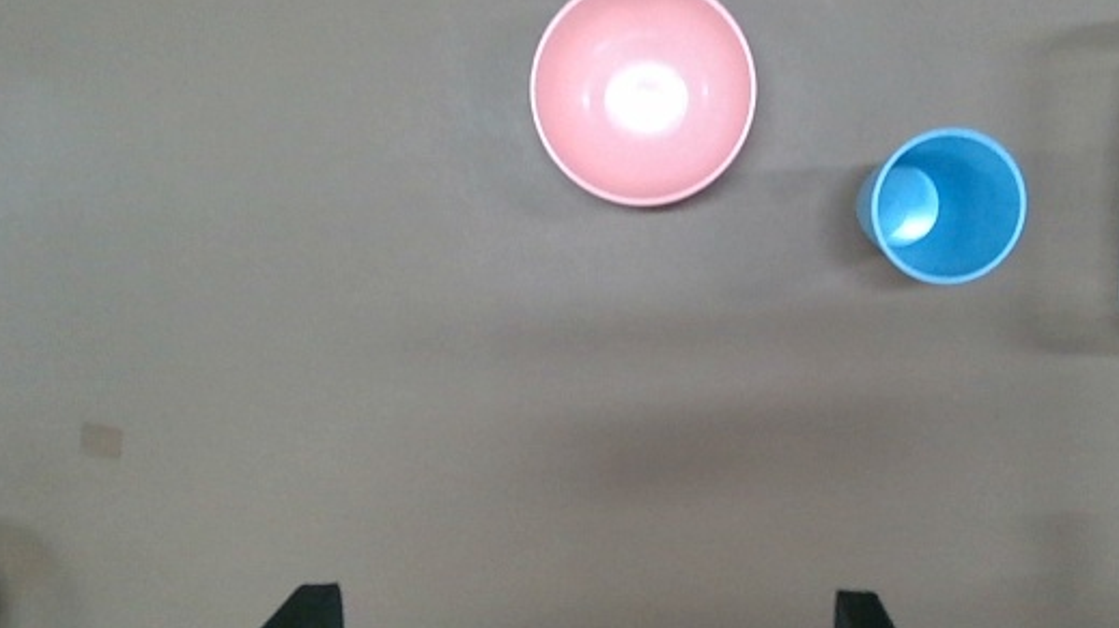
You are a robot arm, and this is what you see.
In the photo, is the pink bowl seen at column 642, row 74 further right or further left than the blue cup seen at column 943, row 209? left
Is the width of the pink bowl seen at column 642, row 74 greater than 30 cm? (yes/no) No
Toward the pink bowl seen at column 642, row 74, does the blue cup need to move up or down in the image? up
